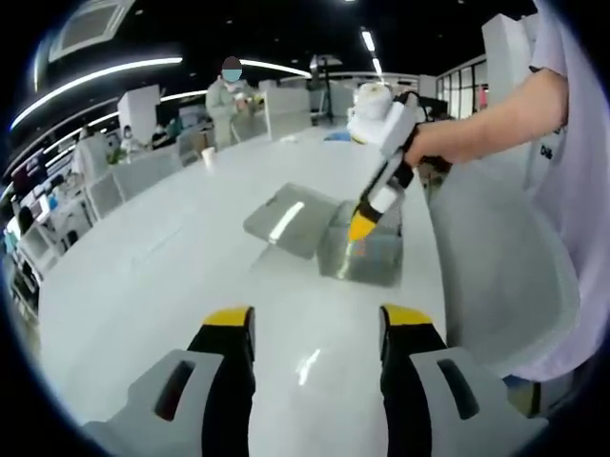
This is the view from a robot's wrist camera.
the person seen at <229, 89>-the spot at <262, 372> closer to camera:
The spot at <262, 372>
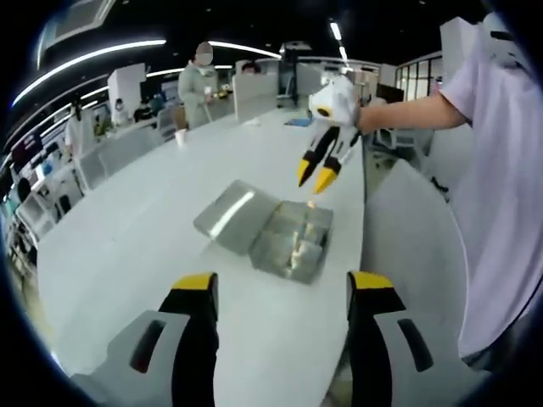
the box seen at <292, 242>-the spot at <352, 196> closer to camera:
The box seen at <292, 242>
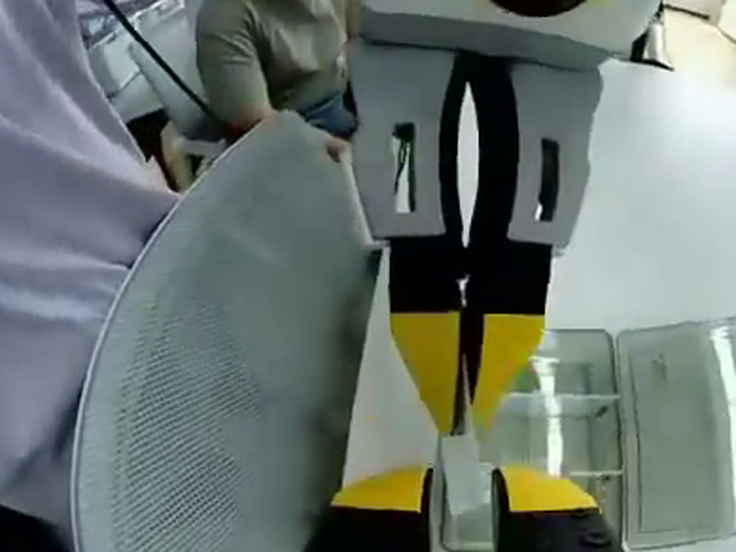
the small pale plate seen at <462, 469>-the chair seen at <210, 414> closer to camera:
The small pale plate
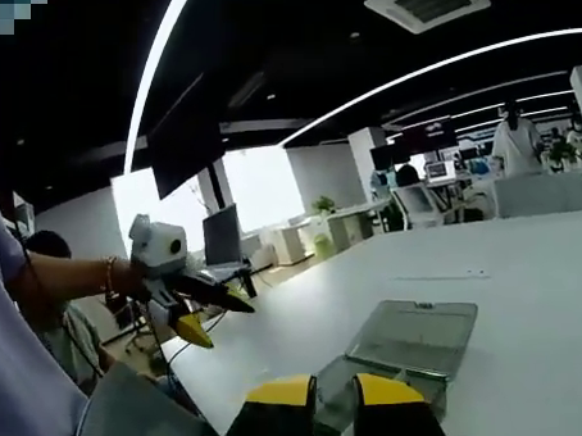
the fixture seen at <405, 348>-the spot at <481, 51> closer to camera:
The fixture seen at <405, 348>
